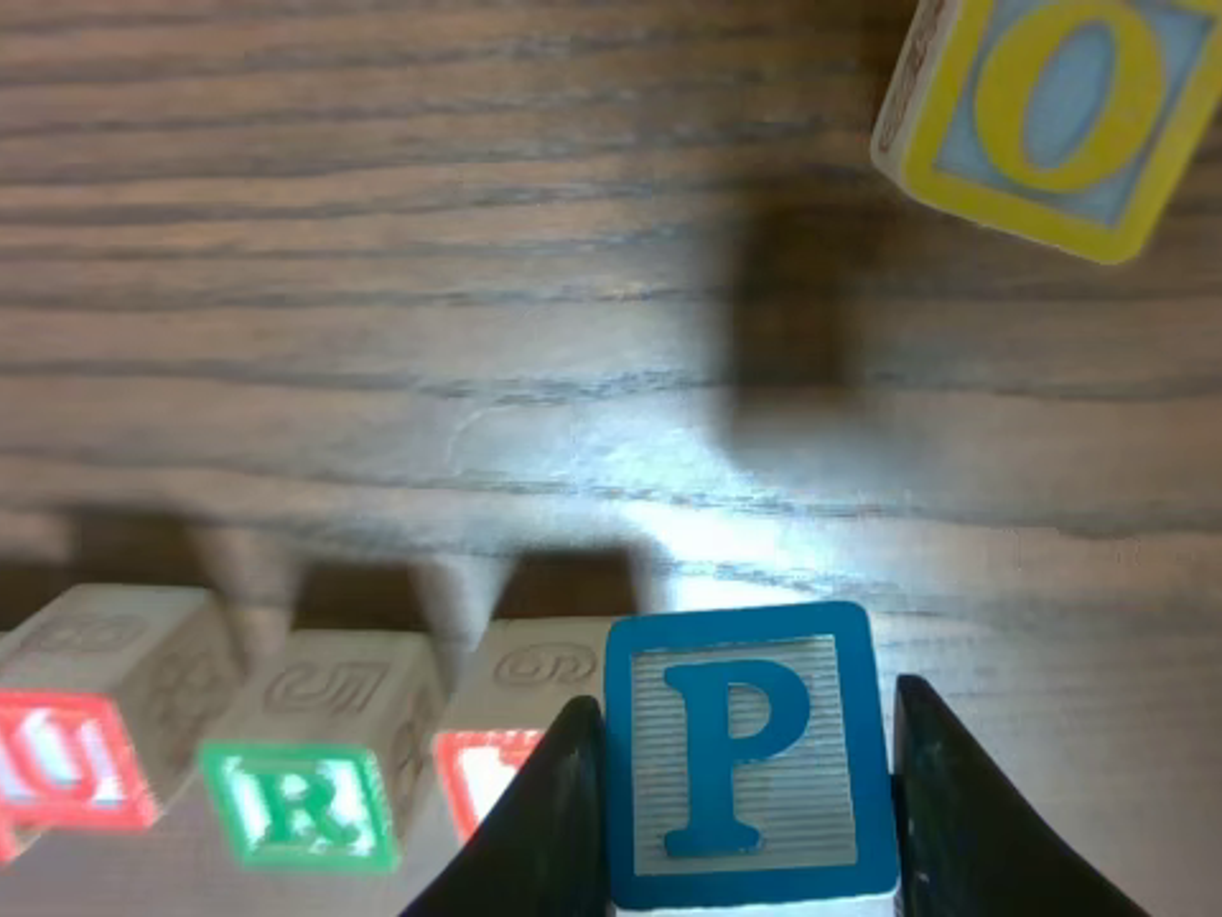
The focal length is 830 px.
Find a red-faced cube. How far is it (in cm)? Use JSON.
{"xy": [85, 704], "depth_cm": 13.4}
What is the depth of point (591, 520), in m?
0.15
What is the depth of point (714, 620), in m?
0.09
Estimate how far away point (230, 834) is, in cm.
14.4
